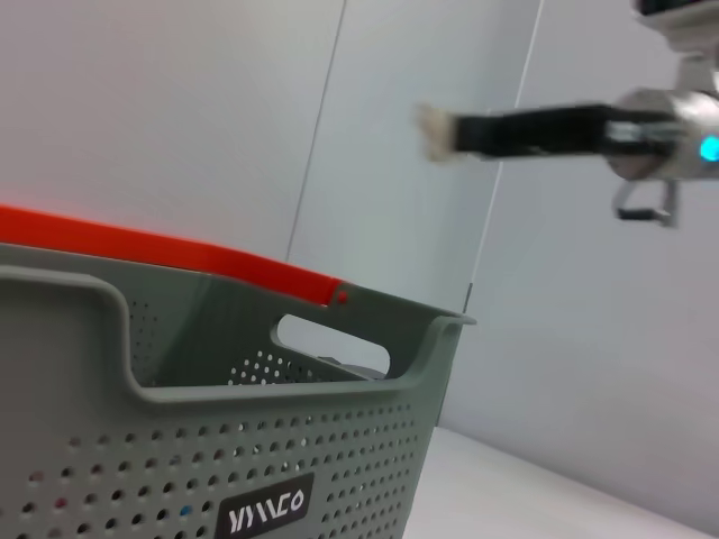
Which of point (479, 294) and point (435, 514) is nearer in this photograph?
point (435, 514)

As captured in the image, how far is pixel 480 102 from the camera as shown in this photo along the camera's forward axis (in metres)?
0.860

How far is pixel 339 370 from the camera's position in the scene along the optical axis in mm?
506

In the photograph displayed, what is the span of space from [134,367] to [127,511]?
298 millimetres

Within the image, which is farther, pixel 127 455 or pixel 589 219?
pixel 589 219

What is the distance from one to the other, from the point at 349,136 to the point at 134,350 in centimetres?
29.9

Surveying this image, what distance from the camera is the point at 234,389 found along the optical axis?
0.261 metres

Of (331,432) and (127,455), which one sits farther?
(331,432)

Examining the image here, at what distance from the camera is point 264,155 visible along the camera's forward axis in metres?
0.598

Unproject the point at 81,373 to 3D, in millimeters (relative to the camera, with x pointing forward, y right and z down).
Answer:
(213, -84, 31)

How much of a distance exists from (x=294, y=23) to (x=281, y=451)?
16.38 inches

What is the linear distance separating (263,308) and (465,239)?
1.428 ft

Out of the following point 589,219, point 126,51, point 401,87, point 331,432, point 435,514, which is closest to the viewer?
point 331,432

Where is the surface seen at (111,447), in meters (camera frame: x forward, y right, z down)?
(0.229, -0.080, 0.058)

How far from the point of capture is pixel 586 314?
0.873m

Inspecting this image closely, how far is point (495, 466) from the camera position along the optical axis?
32.57 inches

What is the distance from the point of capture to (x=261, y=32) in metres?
0.564

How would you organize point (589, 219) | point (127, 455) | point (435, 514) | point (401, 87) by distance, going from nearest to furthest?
point (127, 455)
point (435, 514)
point (401, 87)
point (589, 219)

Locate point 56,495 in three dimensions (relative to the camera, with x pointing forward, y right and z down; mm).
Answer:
(219, -94, 70)

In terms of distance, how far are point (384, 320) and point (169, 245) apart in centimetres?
18.1

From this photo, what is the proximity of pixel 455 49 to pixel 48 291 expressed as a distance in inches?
26.81

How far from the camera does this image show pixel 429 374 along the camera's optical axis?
38.1cm

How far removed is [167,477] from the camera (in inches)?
9.84
